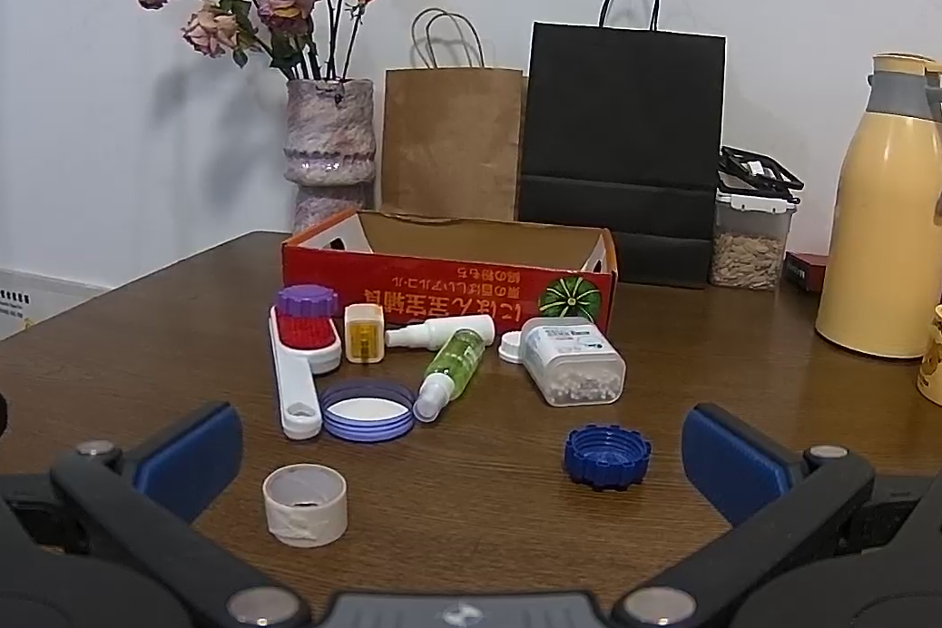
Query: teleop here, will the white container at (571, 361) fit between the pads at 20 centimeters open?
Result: Yes
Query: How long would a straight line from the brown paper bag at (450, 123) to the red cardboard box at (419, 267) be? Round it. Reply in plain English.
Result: approx 34 centimeters
